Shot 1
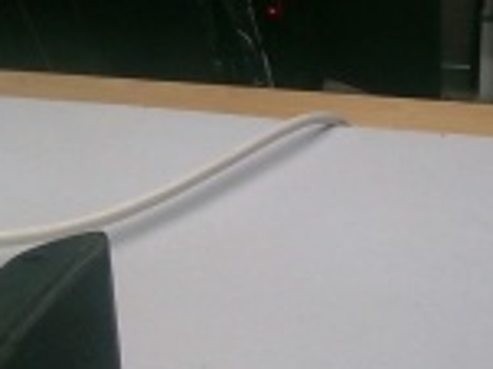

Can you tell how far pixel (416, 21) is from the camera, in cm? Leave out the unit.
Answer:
209
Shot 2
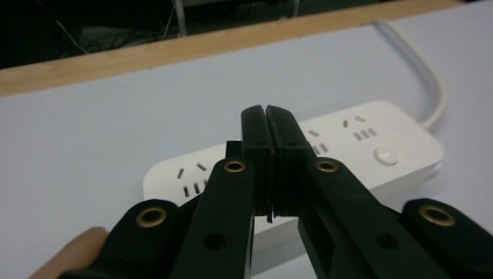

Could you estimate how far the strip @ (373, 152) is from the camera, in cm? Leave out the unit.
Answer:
18
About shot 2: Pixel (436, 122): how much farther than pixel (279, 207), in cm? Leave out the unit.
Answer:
15
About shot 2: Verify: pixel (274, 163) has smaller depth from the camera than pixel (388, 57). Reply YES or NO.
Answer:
YES
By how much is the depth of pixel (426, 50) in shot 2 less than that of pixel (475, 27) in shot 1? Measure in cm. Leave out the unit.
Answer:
148
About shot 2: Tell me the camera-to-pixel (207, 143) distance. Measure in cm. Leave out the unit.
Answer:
22
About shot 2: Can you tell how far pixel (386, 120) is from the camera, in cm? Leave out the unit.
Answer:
20
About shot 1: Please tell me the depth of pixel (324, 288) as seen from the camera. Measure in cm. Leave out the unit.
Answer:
28
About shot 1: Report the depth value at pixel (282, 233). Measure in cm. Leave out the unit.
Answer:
32
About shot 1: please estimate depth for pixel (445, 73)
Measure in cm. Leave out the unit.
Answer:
194
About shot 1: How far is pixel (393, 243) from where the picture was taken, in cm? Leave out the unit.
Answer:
30
